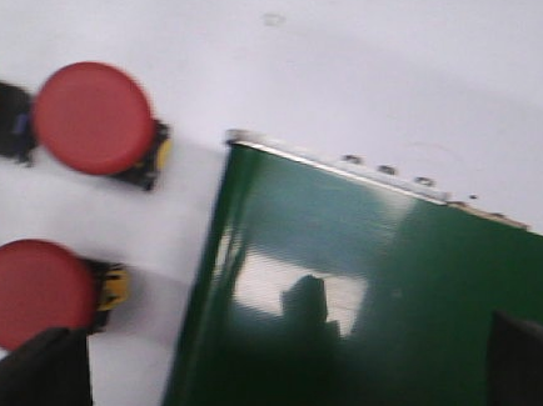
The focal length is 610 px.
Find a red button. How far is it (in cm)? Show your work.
Location: (93, 114)
Endpoints: (52, 76), (137, 161)
Size in pixels = sqrt((137 - 52)^2 + (161 - 76)^2) = 120 px
Actual size ≈ 3.8 cm
Depth = focal length * actual size / size in pixels = 610 * 3.8 / 120 = 19.3 cm
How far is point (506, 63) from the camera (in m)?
0.30
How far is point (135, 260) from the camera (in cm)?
27.1
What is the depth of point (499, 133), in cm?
29.9
